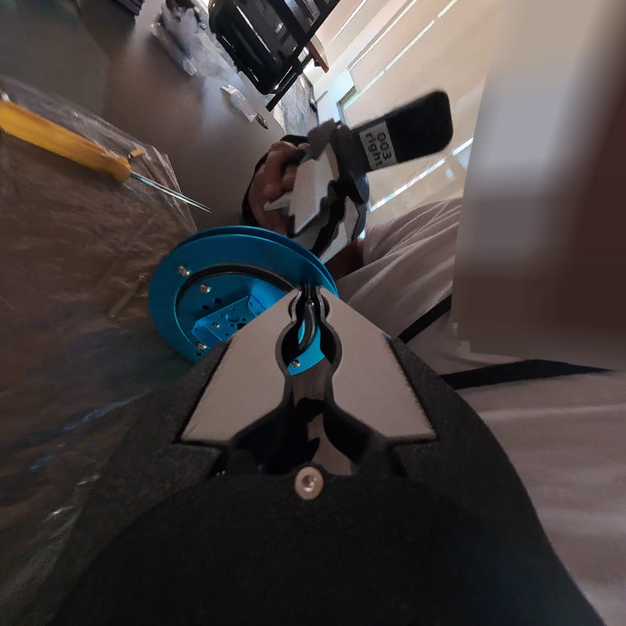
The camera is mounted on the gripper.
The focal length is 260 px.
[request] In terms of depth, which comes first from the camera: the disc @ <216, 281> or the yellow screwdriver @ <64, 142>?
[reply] the disc
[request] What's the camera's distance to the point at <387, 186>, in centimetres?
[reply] roughly 273.6 cm
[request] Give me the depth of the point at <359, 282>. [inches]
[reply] roughly 13.7 in
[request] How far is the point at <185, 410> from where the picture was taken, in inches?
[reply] roughly 2.7 in
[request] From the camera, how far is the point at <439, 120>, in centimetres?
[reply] roughly 21.2 cm
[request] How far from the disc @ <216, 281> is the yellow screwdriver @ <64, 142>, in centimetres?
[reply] roughly 15.7 cm
